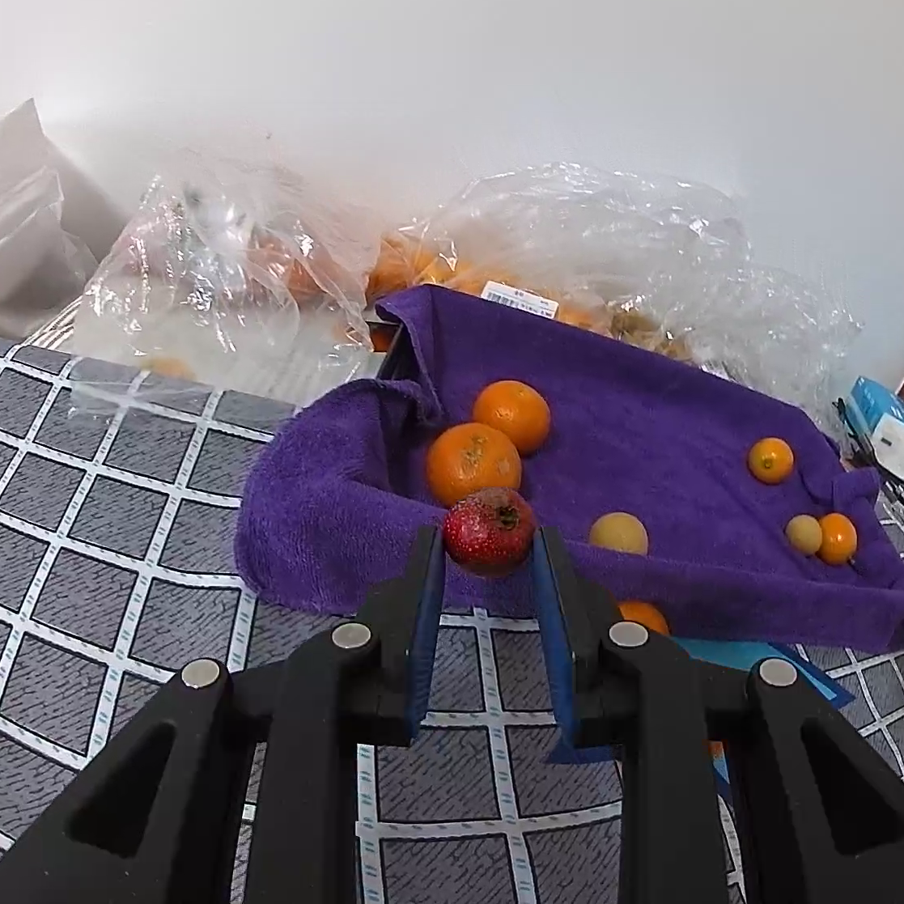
- Would a person carrying the purple fleece towel seen at (649, 438) over to the small dark red fruit seen at (487, 532) have to move it toward the right or the left side of the photo?
- Left
- Answer farther or closer: relative to the camera, which way must the pale yellow fruit seen at (622, 532) move to reach the purple fleece towel seen at (649, 438)?
- Farther
- What depth direction, closer to the camera or farther from it, takes the small dark red fruit seen at (487, 532) to the purple fleece towel seen at (649, 438)?
- Farther
- Is the small dark red fruit seen at (487, 532) narrower than 0.01 m or not?
- No
